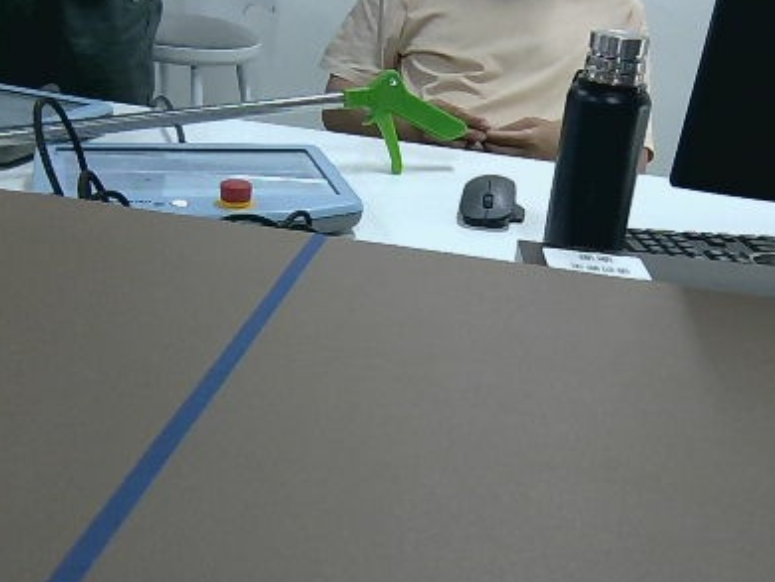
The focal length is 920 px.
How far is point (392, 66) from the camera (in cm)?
160.4
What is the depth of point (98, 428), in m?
0.372
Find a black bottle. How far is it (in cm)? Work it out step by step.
Pixel: (607, 102)
Edges: (560, 134), (643, 147)
Apparent size = √((643 − 560)² + (147 − 134)²) = 84 px
Physical size ≈ 6.9 cm
Distance = focal length × physical size ÷ apparent size = 920 × 6.9 ÷ 84 = 75.6 cm
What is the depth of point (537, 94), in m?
1.503
